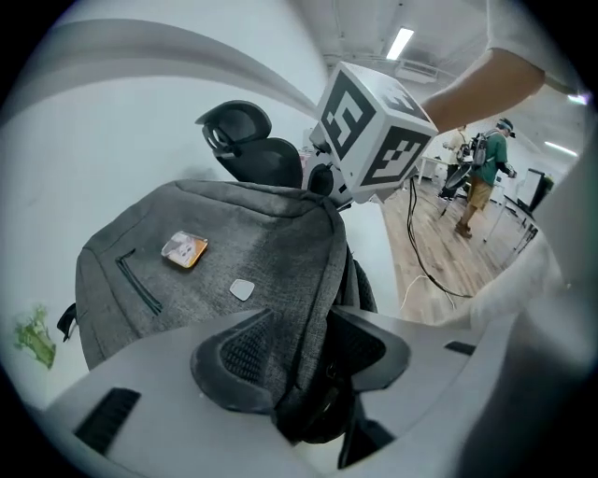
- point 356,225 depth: 9.7 in
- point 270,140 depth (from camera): 14.9 in
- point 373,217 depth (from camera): 10.6 in
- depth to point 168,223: 5.9 in
